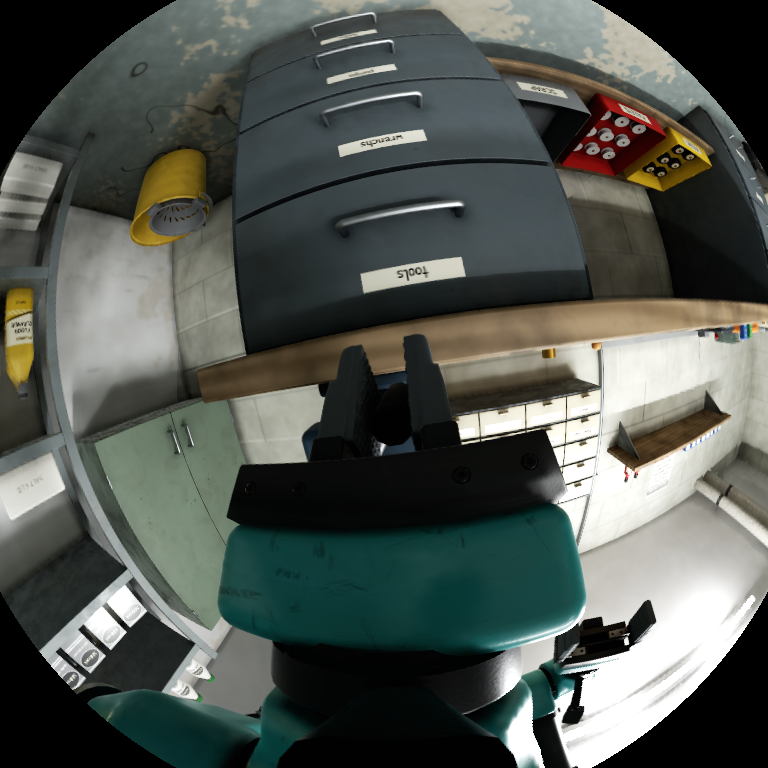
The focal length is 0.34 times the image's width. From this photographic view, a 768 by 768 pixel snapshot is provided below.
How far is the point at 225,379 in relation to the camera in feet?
0.875

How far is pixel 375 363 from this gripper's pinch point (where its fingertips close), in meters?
0.111

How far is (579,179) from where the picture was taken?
0.678m

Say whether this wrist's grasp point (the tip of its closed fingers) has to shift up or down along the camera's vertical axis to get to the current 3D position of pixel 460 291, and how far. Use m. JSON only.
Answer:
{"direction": "up", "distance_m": 0.099}

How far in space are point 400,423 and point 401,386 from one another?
39 mm

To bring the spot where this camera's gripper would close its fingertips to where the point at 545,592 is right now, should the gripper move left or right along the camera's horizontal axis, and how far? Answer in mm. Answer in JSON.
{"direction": "right", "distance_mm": 29}

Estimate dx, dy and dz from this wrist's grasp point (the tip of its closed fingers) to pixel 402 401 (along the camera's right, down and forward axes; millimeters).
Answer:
(4, 15, -20)

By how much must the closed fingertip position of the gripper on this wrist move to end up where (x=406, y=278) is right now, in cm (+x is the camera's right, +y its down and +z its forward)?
(2.2, -11.4, 15.4)

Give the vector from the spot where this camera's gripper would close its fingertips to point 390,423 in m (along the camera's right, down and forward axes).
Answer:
(-0.001, 0.023, -0.029)

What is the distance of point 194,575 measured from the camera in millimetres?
588

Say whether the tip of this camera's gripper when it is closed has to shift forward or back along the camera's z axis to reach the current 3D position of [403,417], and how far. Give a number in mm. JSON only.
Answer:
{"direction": "back", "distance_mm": 30}

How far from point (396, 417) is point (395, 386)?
40 millimetres

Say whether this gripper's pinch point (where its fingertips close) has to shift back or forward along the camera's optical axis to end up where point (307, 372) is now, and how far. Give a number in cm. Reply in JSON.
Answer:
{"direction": "forward", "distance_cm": 12.0}

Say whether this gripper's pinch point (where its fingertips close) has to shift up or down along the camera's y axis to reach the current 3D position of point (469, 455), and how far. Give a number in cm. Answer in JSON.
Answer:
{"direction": "down", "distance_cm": 2.5}

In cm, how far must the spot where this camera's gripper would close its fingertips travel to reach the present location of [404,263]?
20.2

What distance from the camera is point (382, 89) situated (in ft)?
0.736

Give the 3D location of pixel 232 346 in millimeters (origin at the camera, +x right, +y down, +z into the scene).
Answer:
(-665, -165, 1017)

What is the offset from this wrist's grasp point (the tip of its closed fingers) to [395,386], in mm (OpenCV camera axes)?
(3, 8, 9)

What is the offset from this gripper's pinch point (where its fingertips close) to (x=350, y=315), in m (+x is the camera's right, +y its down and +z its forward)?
(-0.043, -0.074, 0.170)
